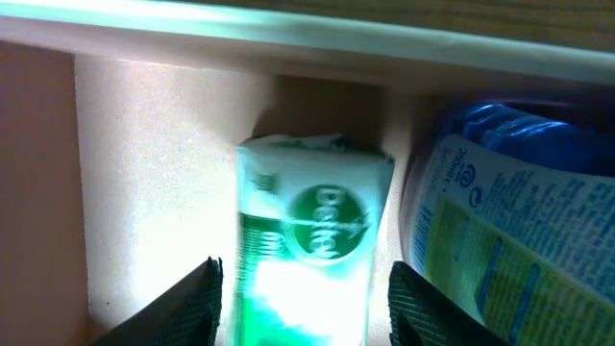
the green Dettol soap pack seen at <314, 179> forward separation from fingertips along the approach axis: 25 mm
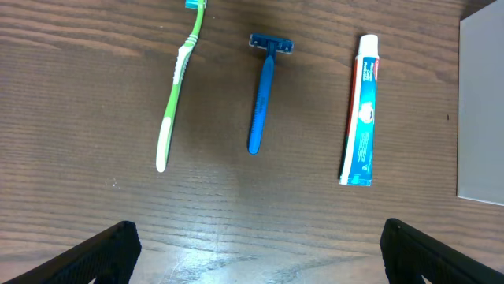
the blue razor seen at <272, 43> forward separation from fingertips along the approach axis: 188 mm
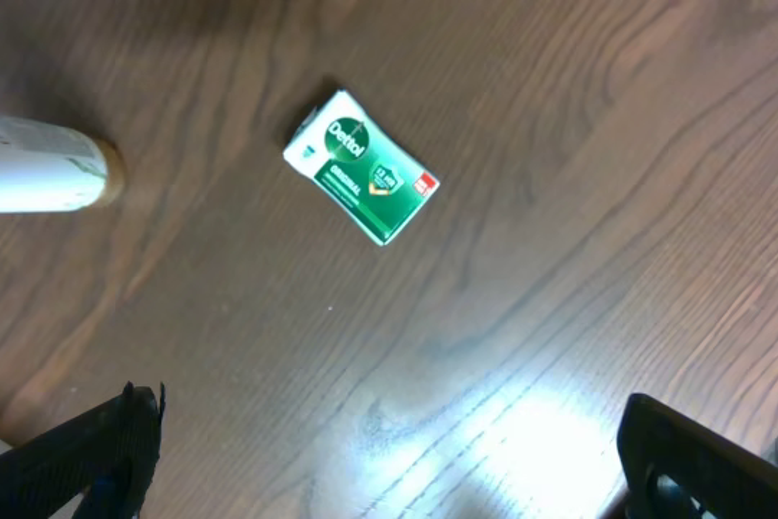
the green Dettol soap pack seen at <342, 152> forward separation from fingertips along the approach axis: 217 mm
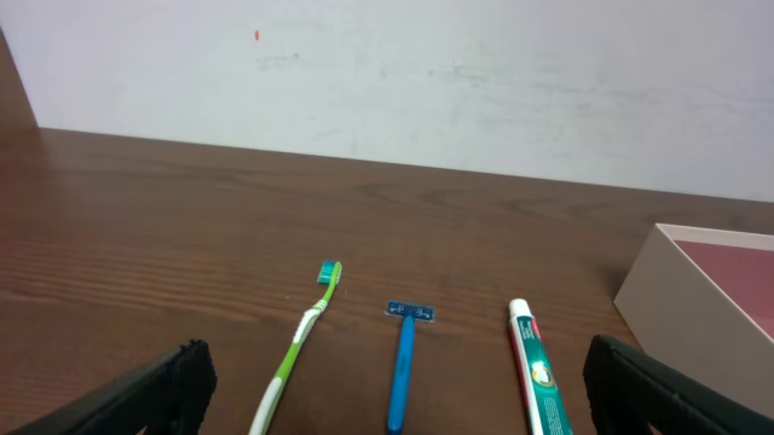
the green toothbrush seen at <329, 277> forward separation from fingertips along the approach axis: 228 mm
